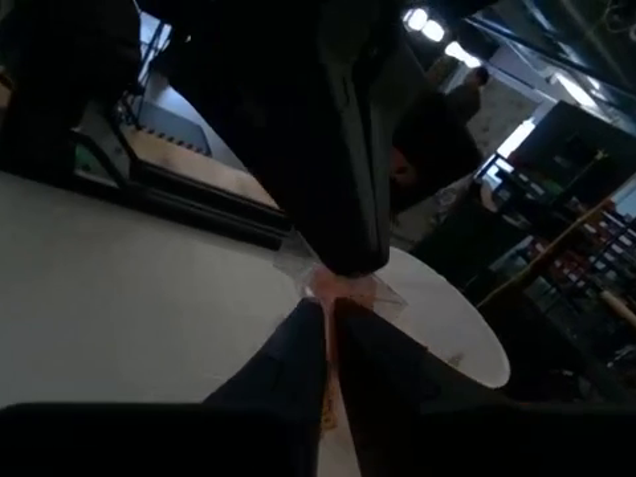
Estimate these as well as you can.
Query: Point [323, 310] — depth in millimeters? Number only.
Result: 96
Query: depth of point [567, 81]
Report lengths in millimeters. Number only.
Result: 4760
Query: In this picture, how far from the camera is point [74, 349] in millimeters? Number only.
Result: 259
Query: How far back from the lens is point [334, 444] in millimeters? Number only.
Result: 334
Query: Is point [559, 302] nearer to the camera than point [40, 137], or the other way round?
Result: point [40, 137]
Query: Range to point [590, 158] in millimeters? Number only.
Result: 2623
